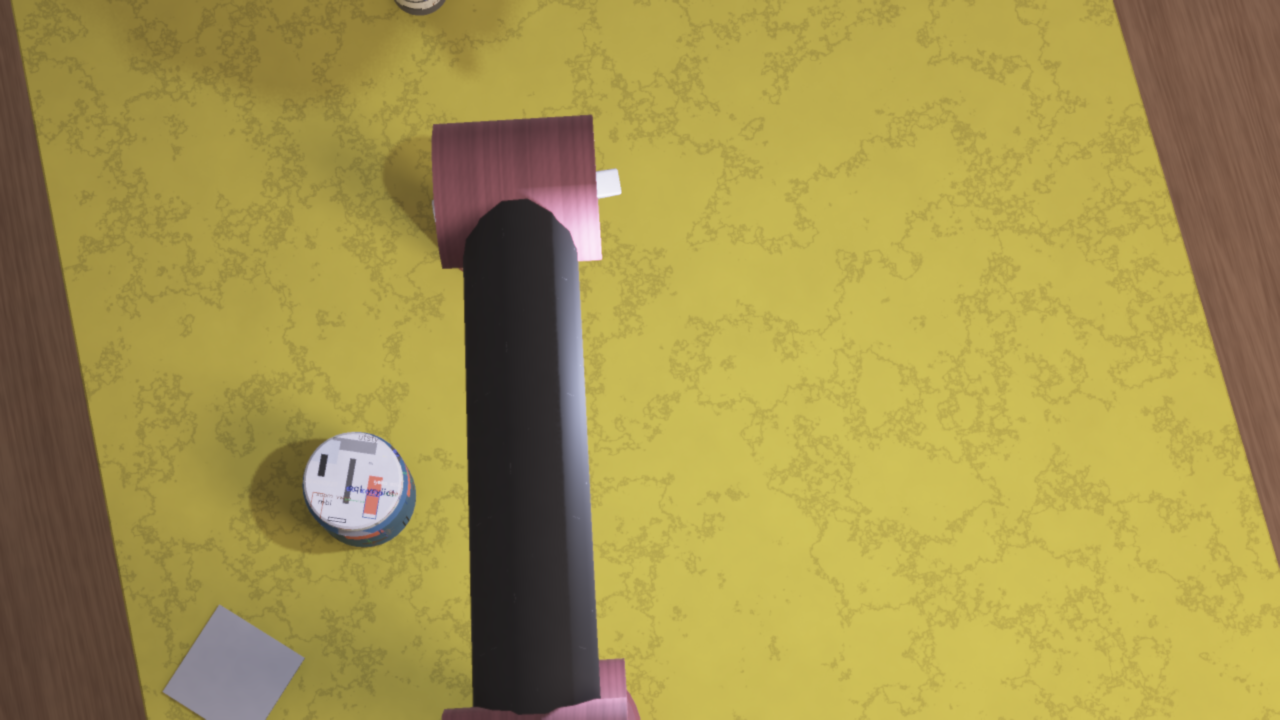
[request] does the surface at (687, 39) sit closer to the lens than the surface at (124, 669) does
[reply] Yes.
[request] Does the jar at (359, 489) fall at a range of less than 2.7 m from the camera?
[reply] Yes.
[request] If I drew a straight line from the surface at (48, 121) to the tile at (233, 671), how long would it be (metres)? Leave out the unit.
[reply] 0.51
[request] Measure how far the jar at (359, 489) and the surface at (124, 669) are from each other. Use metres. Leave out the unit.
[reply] 0.87
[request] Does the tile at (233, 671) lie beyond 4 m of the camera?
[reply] No.
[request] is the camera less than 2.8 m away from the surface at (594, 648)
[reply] Yes.
